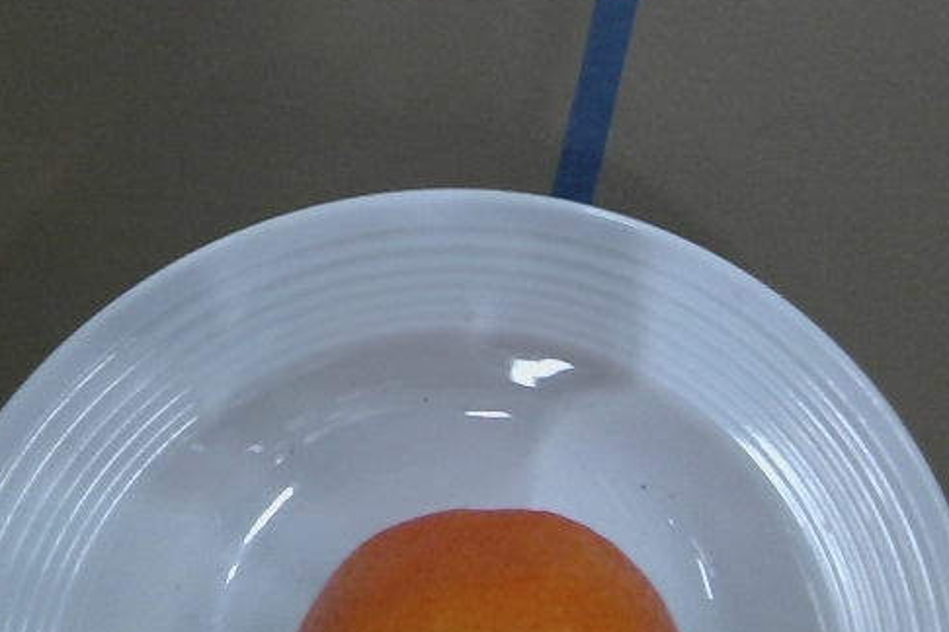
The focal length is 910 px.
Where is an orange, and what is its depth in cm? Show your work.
Location: (467, 584)
Edge pixels: (327, 583), (649, 583)
Apparent size = 649 - 327 = 322 px
Actual size ~ 5.7 cm
Distance from the camera = focal length * actual size / apparent size = 910 * 5.7 / 322 = 16.1 cm
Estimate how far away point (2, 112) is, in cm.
20.7
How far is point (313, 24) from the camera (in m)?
0.21
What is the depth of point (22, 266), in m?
0.21
